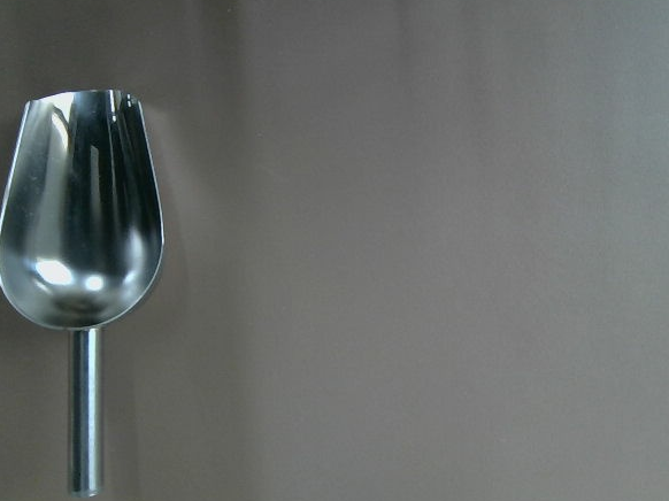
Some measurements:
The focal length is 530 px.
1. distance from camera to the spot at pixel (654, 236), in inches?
Depth: 13.4 in.
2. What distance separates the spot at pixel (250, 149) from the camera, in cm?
33.8 cm or so.
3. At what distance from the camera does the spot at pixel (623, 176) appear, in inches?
Maybe 13.2 in.
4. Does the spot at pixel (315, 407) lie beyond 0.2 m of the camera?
yes
